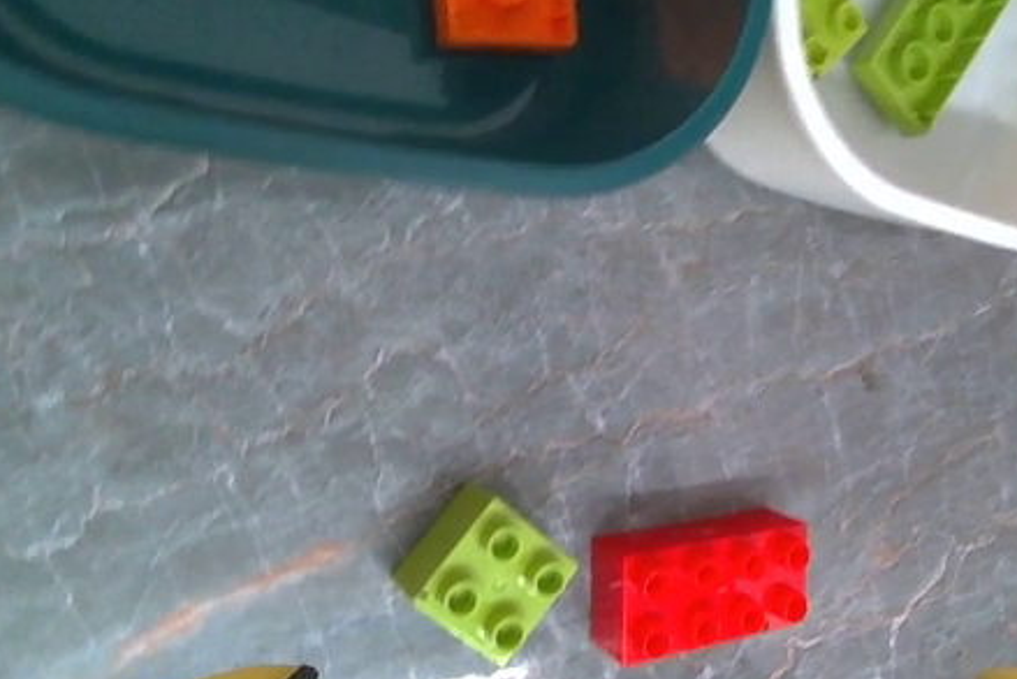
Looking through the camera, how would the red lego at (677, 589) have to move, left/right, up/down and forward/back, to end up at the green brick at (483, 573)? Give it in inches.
left by 1.9, up by 0.4, back by 1.2

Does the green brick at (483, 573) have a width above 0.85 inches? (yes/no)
Yes.

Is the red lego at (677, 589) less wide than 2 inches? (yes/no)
Yes.

